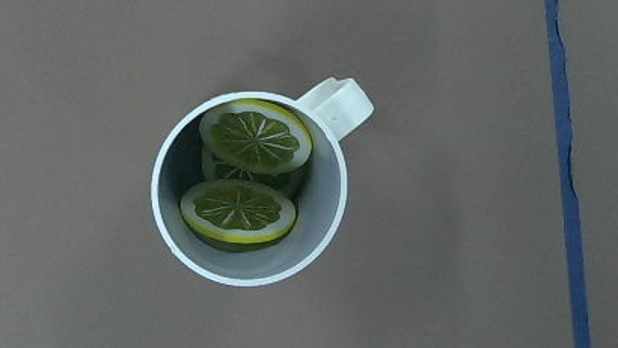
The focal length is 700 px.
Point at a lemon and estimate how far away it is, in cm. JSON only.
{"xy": [253, 134], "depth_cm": 35.3}
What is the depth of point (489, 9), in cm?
40.3
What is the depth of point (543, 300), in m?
0.41
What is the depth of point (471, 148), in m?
0.40
